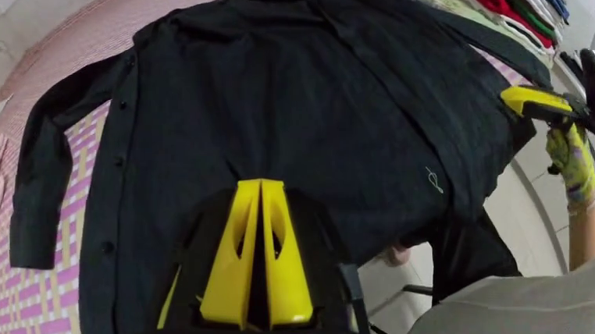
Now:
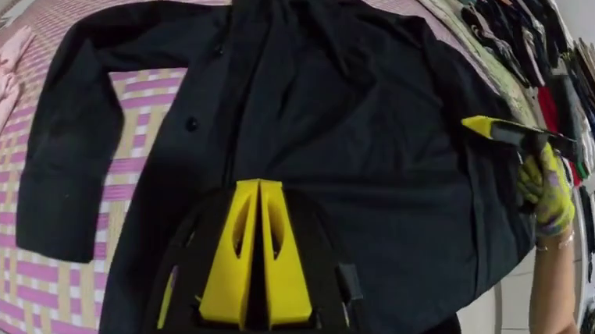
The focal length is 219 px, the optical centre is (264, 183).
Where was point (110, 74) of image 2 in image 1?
[65, 132]
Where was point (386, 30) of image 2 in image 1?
[270, 2]
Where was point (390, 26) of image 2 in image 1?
out of view
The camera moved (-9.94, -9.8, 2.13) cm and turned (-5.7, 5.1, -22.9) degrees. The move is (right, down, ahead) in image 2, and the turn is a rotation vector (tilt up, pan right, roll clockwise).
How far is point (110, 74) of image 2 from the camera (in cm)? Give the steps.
In image 1: (65, 132)
Lens distortion: too large to triangulate
Estimated depth ≈ 20.5 cm
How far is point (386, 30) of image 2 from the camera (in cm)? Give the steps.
In image 1: (270, 2)
Lens distortion: too large to triangulate
Estimated depth ≈ 32.8 cm
